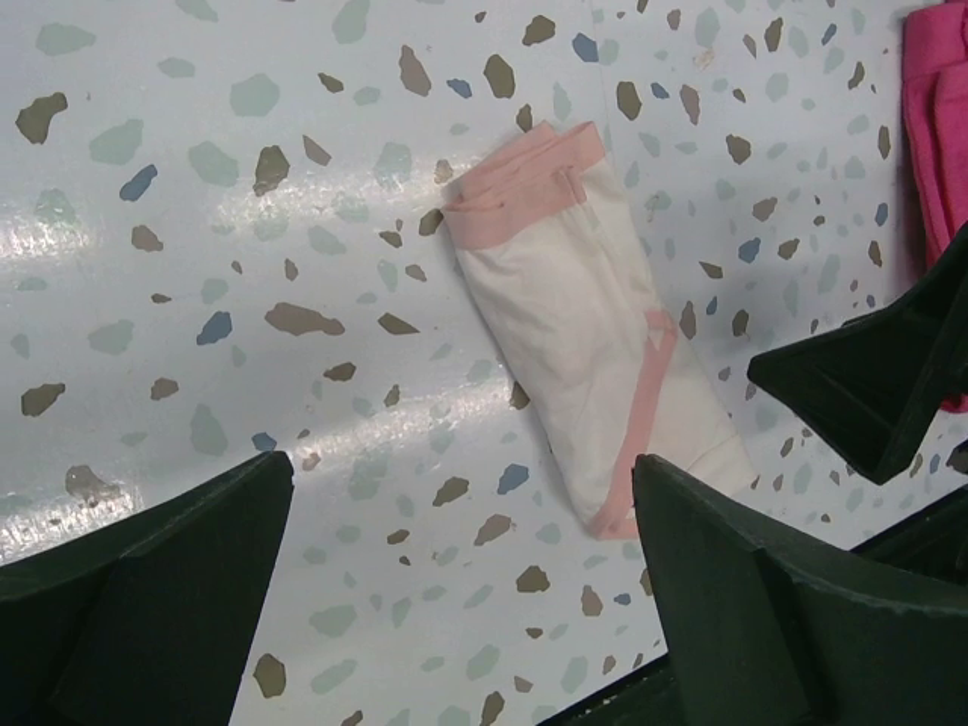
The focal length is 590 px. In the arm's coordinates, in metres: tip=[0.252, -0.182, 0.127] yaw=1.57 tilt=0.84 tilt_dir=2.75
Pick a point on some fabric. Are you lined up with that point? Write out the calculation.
Fabric: pixel (539, 220)
Where the gripper would land, going straight down: (366, 403)
Error right in the image ≈ 0.077 m
Error up in the image ≈ 0.081 m
Image right, in the arm's axes = (cos(yaw), sin(yaw)) = (cos(1.57), sin(1.57)) = (0.001, 1.000)
Image up, in the arm's axes = (-sin(yaw), cos(yaw)) = (-1.000, 0.001)
Move = error right × image right + error up × image up = 0.077 × (0.001, 1.000) + 0.081 × (-1.000, 0.001) = (-0.081, 0.077) m
Goal = tip + move = (0.252, -0.182) + (-0.081, 0.077) = (0.171, -0.105) m
Distance to move = √((-0.081)² + 0.077²) = 0.112 m
Lined up (within 0.02 m)? 0.112 ≥ 0.02, so no
